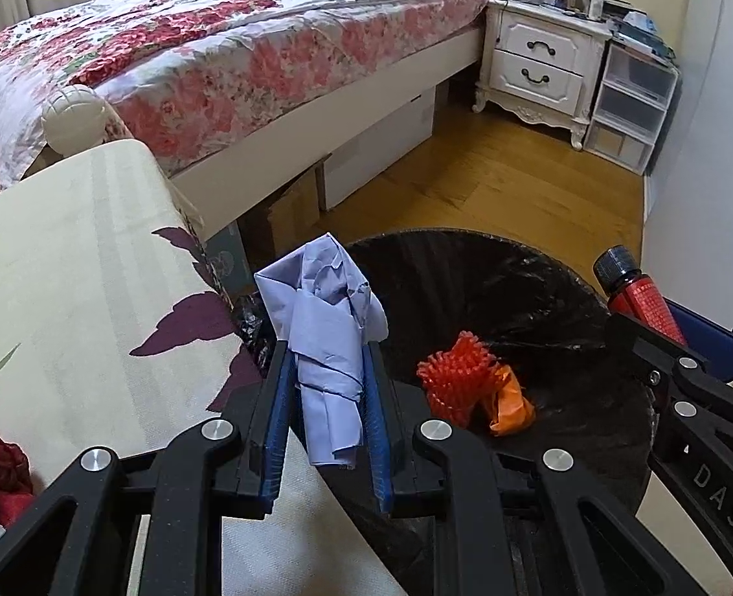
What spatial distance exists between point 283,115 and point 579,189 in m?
1.146

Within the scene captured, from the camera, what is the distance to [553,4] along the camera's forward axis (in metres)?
1.264

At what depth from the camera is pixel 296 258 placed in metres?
0.129

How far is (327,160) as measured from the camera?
3.393 feet

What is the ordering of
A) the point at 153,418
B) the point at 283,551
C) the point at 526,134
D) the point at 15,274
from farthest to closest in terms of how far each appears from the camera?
the point at 526,134 > the point at 15,274 > the point at 153,418 > the point at 283,551

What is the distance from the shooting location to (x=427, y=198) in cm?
124.9

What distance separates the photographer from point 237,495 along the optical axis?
0.065 m

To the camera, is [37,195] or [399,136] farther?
[399,136]

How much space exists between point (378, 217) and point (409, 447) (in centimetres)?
113.5

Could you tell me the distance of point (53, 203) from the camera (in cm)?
21.4

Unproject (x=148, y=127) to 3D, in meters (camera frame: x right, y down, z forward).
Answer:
(-0.331, -0.255, 0.505)

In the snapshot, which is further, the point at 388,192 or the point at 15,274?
the point at 388,192

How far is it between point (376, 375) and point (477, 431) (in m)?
0.236

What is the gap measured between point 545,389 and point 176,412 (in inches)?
11.06

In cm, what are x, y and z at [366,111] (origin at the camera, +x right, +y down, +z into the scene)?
(0.6, -49.9, 99.8)

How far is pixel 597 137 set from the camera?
1.452m

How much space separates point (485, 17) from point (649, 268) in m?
1.192

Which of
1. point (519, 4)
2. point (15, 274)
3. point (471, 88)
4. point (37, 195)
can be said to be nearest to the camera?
point (15, 274)

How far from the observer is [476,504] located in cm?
6.0

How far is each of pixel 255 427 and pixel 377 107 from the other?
3.627 feet

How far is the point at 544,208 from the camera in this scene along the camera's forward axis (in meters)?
1.241

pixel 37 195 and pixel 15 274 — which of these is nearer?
pixel 15 274

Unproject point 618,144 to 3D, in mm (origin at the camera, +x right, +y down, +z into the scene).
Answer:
(1127, -629, 1413)
